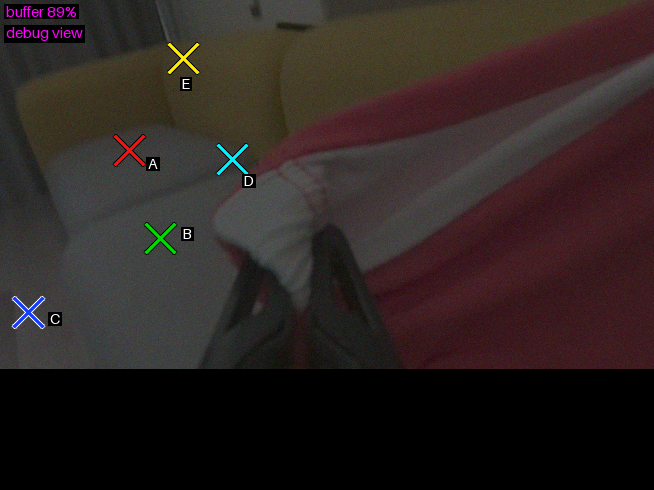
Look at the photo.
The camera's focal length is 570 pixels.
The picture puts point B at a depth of 1.13 m.
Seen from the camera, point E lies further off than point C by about 0.50 m.
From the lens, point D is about 1.72 m away.
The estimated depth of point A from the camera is 2.04 m.
